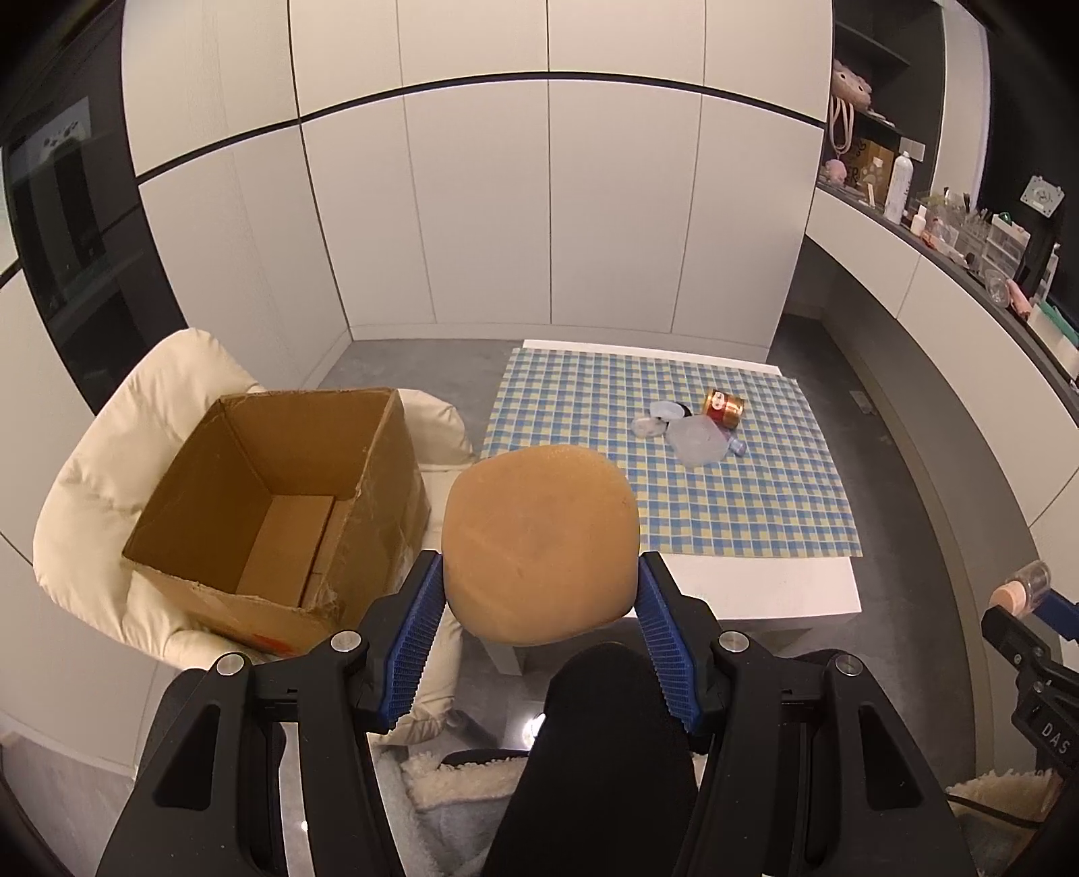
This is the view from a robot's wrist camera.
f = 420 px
- range the brown cardboard box seen at (290, 510) to the round tan bun seen at (541, 531): 627 millimeters
- closer to camera (the round tan bun seen at (541, 531) vs the brown cardboard box seen at (290, 510)): the round tan bun
- breadth of the round tan bun seen at (541, 531): 56 millimeters
